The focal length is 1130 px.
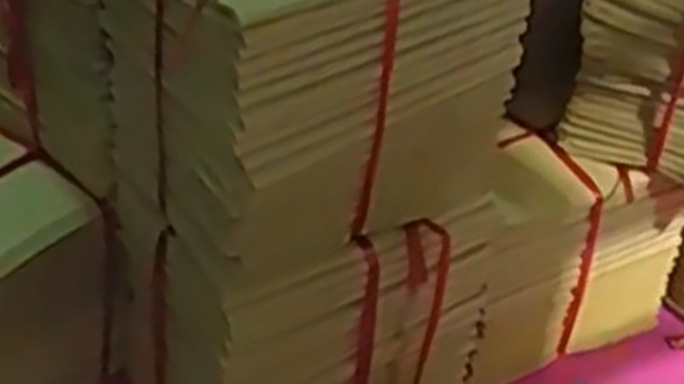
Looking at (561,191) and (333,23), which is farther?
(561,191)

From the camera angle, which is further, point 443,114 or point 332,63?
point 443,114

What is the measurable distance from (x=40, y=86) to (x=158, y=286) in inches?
4.72

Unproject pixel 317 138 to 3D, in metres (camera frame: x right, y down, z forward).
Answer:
(-0.010, -0.023, 0.485)

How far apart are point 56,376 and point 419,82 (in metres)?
0.28

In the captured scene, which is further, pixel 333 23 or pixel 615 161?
pixel 615 161

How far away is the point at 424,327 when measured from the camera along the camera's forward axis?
0.60m

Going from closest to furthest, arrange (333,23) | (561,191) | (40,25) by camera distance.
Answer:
(333,23)
(40,25)
(561,191)

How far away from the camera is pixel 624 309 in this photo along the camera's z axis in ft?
2.35

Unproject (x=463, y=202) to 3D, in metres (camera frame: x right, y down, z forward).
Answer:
(0.061, 0.005, 0.570)

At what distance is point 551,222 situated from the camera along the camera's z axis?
63.4 centimetres

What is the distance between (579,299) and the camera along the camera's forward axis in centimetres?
68.4

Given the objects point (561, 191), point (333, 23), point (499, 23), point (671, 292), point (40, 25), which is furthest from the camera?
point (671, 292)

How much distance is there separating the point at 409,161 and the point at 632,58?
0.16 metres

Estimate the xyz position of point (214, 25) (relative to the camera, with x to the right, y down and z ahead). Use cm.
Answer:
(-4.9, -6.4, 43.6)

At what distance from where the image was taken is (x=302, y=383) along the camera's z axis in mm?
571

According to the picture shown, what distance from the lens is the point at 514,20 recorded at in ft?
1.71

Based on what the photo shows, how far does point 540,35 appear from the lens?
0.69m

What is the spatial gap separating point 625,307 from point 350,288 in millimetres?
239

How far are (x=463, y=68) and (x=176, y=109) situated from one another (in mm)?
130

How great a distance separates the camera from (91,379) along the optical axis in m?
0.66

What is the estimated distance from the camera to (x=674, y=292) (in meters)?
0.73
